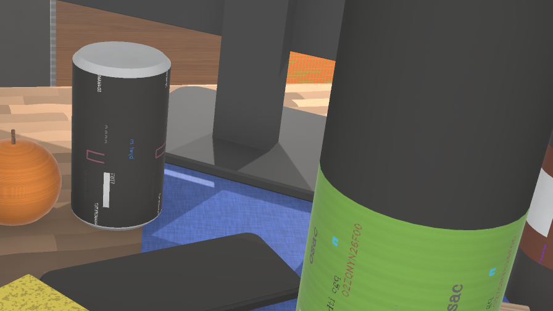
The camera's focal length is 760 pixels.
Prompt: Is the phone @ (183, 278) farther from the camera than the surface at (23, 132), or is it the other way around?
(1) the surface at (23, 132)
(2) the phone @ (183, 278)
Response: (1) the surface at (23, 132)

Prompt: Is the surface at (326, 98) further away from the camera than the can @ (118, 134)?
(1) Yes
(2) No
Response: (1) Yes

Prompt: From the can @ (118, 134), how far is the surface at (36, 154)?
(1) 0.060 m
(2) 0.010 m
(3) 0.018 m
(4) 0.033 m
Response: (1) 0.060 m

Prompt: Checking: how far is the surface at (36, 154) from my camera right now?
(1) 0.517 m
(2) 0.340 m
Response: (1) 0.517 m

